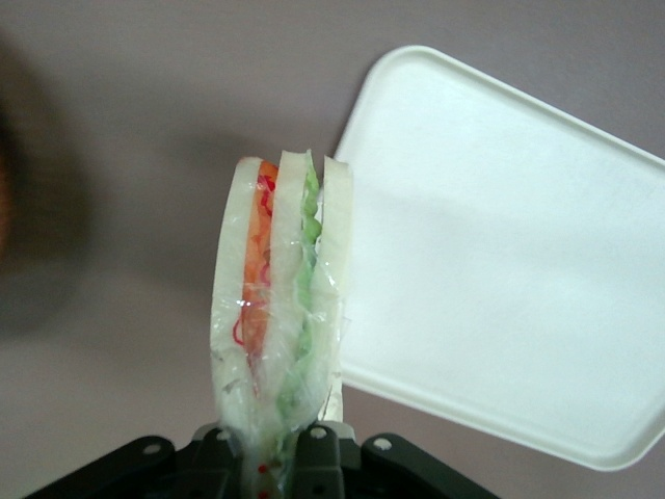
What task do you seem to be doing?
Moving a wrapped sandwich

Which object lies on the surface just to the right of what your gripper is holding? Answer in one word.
Tray

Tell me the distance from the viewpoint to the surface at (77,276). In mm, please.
About 333 mm.

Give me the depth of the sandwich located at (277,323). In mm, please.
About 123 mm.

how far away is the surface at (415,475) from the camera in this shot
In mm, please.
About 97 mm.

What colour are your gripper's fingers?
Black

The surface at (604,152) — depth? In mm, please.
About 294 mm.

